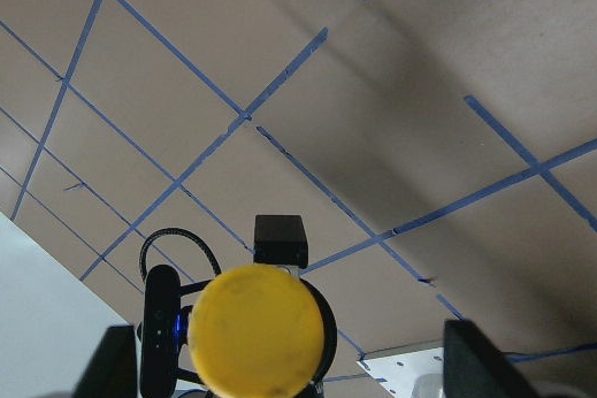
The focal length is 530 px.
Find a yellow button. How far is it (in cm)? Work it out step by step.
Location: (257, 329)
Endpoints: (191, 353), (321, 320)
Size in the image = √((321 - 191)² + (353 - 320)²) = 134 px
Real size ≈ 4.5 cm
Distance from the camera = focal length · real size / size in the image = 530 · 4.5 / 134 = 17.8 cm
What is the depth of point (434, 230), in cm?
63.5
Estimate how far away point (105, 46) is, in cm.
73.4
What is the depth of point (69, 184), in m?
1.065
